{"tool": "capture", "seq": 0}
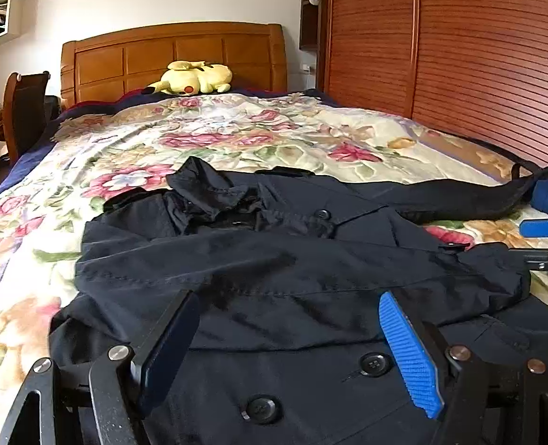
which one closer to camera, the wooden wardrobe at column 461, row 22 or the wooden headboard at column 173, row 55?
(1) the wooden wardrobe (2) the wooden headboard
1
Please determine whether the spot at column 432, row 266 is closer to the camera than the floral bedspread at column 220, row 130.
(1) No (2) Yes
2
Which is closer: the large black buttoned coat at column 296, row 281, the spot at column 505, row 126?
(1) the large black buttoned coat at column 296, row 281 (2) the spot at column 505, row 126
1
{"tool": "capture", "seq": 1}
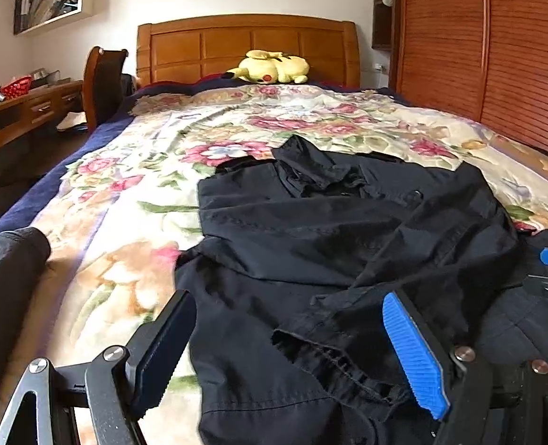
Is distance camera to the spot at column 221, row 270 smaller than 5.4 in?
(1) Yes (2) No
2
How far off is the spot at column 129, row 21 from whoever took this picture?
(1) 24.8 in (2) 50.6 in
2
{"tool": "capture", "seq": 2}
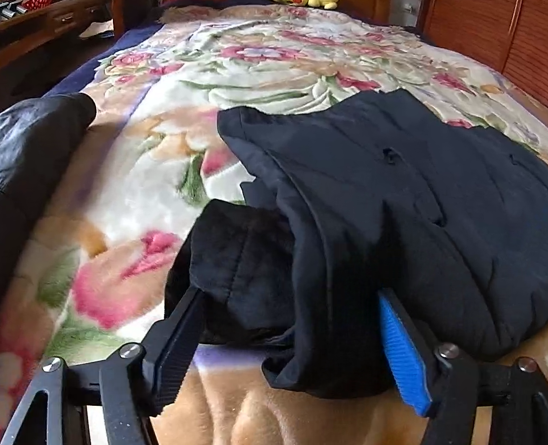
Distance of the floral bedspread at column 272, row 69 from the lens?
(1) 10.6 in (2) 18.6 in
2
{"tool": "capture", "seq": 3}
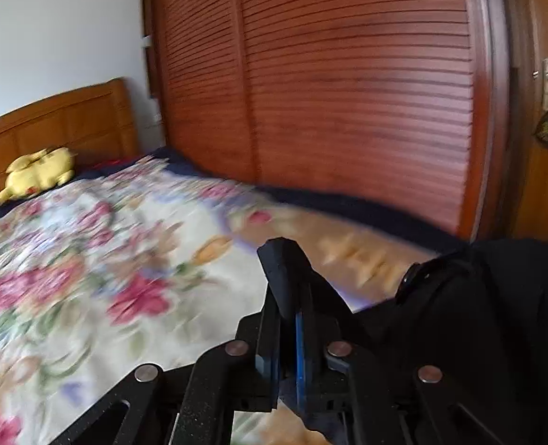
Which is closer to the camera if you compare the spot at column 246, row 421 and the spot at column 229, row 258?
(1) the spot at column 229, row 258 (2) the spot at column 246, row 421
2
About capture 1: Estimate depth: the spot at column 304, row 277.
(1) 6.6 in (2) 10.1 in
2
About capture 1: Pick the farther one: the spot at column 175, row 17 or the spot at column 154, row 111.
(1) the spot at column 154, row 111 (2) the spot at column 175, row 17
2
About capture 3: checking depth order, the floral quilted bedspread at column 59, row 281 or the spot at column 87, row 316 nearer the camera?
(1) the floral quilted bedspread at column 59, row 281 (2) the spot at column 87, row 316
2
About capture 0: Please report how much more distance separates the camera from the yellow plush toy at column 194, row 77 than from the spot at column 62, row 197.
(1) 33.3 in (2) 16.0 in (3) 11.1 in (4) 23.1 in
1
